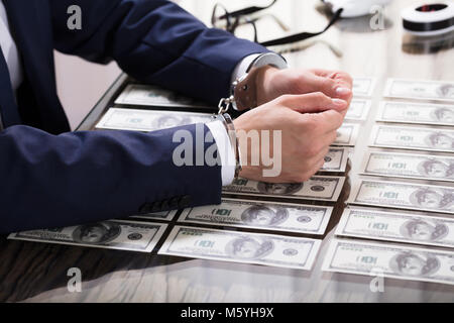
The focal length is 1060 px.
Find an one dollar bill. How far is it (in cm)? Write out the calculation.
Position in the image: (241, 246)
Edge pixels: (164, 242), (316, 254)
Size in pixels = √((316 − 164)² + (254 − 242)²) = 152 px
Physical size ≈ 14.1 cm
Depth = focal length × physical size / size in pixels = 1060 × 14.1 / 152 = 98.3 cm
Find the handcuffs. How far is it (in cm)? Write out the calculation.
Position in the image: (245, 98)
Edge pixels: (235, 178), (266, 52)
Size in pixels = √((266 − 235)² + (178 − 52)²) = 130 px
Physical size ≈ 14.8 cm
Depth = focal length × physical size / size in pixels = 1060 × 14.8 / 130 = 120.7 cm
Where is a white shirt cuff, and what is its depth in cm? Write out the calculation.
Position in the image: (224, 151)
Edge pixels: (216, 121), (231, 183)
Size in pixels = √((231 − 216)² + (183 − 121)²) = 64 px
Physical size ≈ 6.4 cm
Depth = focal length × physical size / size in pixels = 1060 × 6.4 / 64 = 106.0 cm
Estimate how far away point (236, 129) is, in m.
1.107
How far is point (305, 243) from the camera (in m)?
0.982
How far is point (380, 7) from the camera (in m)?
1.427
